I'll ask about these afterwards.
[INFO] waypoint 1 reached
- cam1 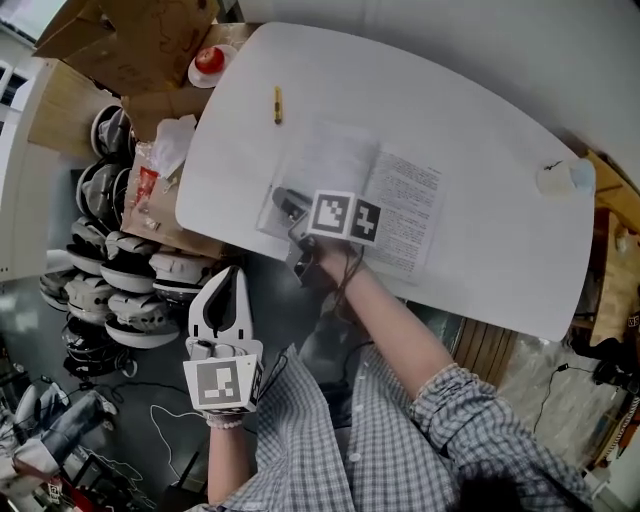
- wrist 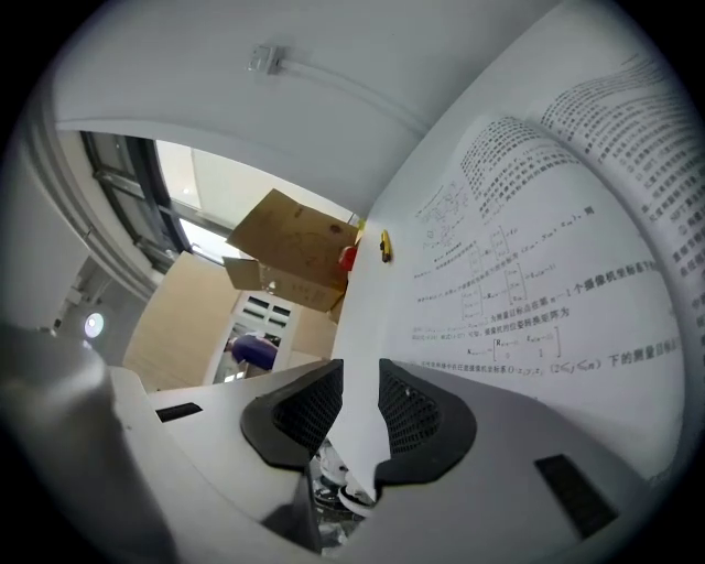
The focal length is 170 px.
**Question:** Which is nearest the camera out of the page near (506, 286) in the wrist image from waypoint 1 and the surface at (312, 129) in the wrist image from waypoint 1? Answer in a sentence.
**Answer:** The nearer to the camera, of the page near (506, 286) in the wrist image from waypoint 1 and the surface at (312, 129) in the wrist image from waypoint 1, is the page near (506, 286) in the wrist image from waypoint 1.

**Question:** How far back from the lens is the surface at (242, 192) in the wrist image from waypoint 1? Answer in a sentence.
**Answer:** The surface at (242, 192) in the wrist image from waypoint 1 sits 96.7 centimeters from the camera.

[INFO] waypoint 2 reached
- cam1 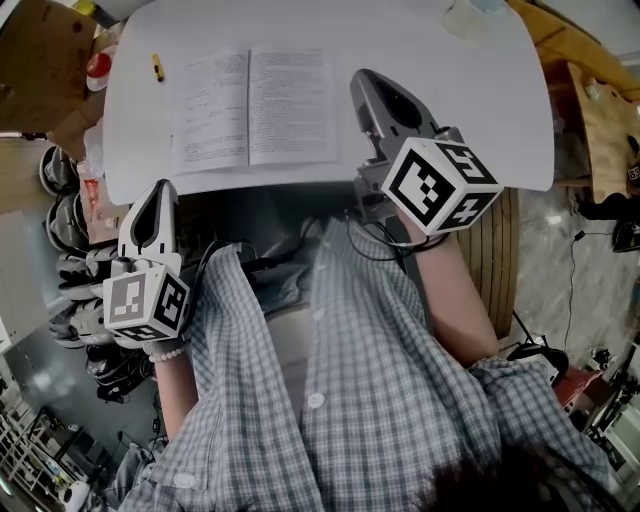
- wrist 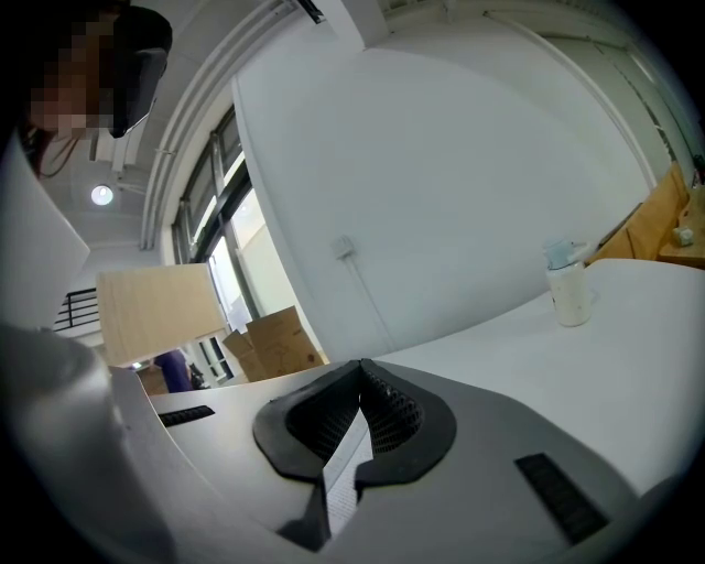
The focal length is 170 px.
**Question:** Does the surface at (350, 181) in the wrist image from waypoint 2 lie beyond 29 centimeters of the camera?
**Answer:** Yes.

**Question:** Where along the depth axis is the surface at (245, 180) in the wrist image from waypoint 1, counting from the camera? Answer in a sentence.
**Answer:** The estimated depth of the surface at (245, 180) in the wrist image from waypoint 1 from the camera is 88.5 centimeters.

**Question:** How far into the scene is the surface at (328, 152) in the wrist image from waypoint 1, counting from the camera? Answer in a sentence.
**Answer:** The depth of the surface at (328, 152) in the wrist image from waypoint 1 is 44.2 centimeters.

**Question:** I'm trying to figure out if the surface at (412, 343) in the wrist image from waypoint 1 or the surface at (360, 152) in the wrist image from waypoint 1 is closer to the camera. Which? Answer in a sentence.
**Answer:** Measured from the camera, the closer of the surface at (412, 343) in the wrist image from waypoint 1 and the surface at (360, 152) in the wrist image from waypoint 1 is the surface at (412, 343) in the wrist image from waypoint 1.

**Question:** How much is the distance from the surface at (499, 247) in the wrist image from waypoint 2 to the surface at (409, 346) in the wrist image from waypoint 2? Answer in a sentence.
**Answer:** The distance from the surface at (499, 247) in the wrist image from waypoint 2 to the surface at (409, 346) in the wrist image from waypoint 2 is 54.2 centimeters.

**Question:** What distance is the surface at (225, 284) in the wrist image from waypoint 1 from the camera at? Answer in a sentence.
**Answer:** The camera depth at the surface at (225, 284) in the wrist image from waypoint 1 is 110.9 centimeters.

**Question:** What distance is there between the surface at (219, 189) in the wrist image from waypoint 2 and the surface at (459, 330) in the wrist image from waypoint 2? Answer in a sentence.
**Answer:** Measured point to point, the surface at (219, 189) in the wrist image from waypoint 2 and the surface at (459, 330) in the wrist image from waypoint 2 are 283.6 centimeters apart.

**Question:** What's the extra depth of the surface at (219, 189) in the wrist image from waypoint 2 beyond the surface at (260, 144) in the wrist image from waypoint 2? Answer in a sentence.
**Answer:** From the camera, the surface at (219, 189) in the wrist image from waypoint 2 is more distant than the surface at (260, 144) in the wrist image from waypoint 2 by 76.2 centimeters.

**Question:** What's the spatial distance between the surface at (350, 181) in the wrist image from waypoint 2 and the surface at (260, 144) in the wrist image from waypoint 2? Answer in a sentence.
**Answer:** Between the surface at (350, 181) in the wrist image from waypoint 2 and the surface at (260, 144) in the wrist image from waypoint 2, the distance is 84.9 centimeters.

